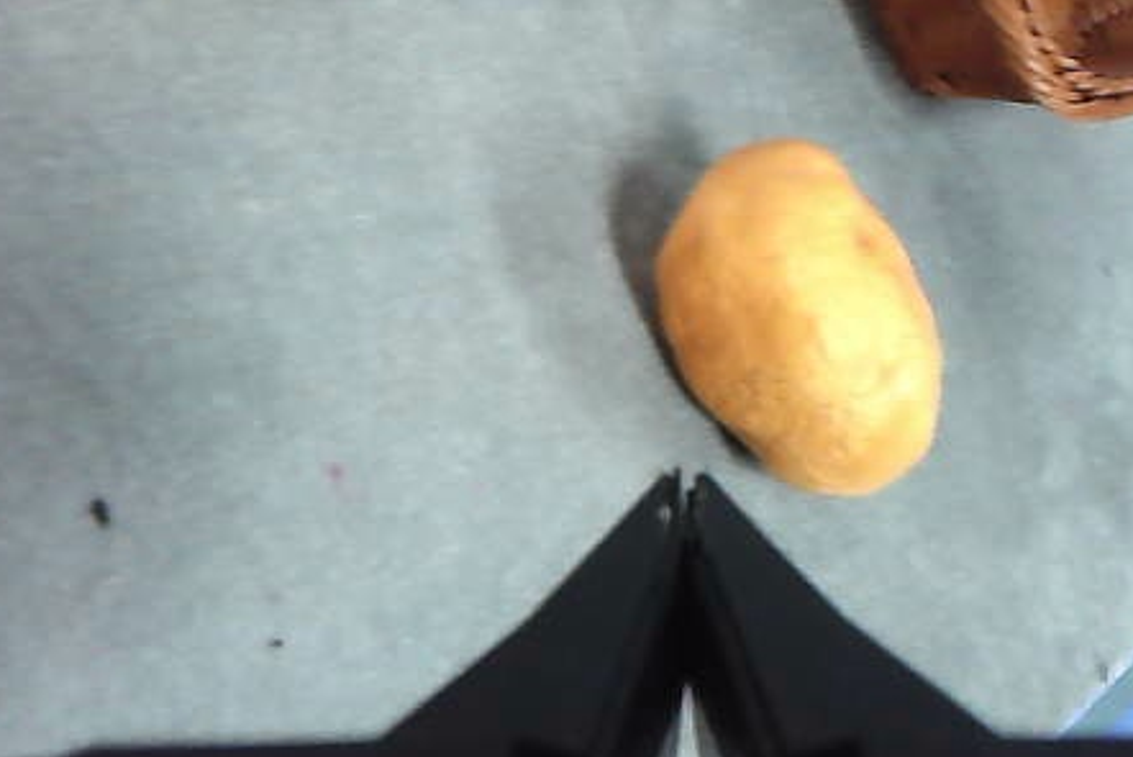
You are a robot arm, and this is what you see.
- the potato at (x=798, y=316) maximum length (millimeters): 91
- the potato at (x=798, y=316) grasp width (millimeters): 64
